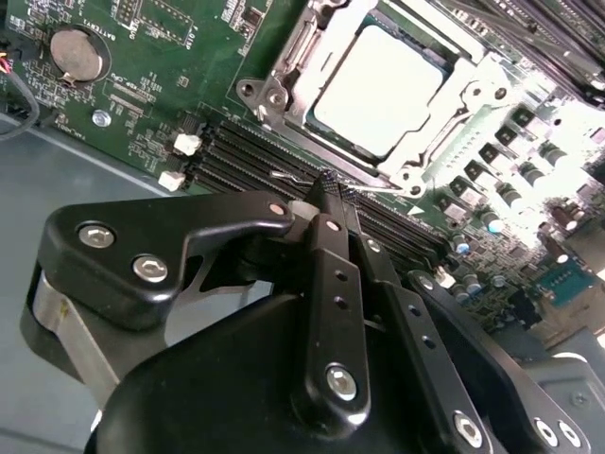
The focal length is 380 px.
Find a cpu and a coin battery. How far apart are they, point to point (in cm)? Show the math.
Cpu: pixel (383, 87), depth: about 15.3 cm
Coin battery: pixel (77, 52), depth: about 15.0 cm
Gap across the image: about 12.5 cm
Depth gap = 15.3 - 15.0 = 0.3 cm
Straight-line distance = sqrt(gap across the image^2 + depth gap^2) = sqrt(12.5^2 + 0.3^2) = 12.5 cm
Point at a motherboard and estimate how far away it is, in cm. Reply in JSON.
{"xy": [171, 57], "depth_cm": 15.6}
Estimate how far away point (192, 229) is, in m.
0.088
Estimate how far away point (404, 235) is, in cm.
20.2
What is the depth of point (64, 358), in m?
0.079
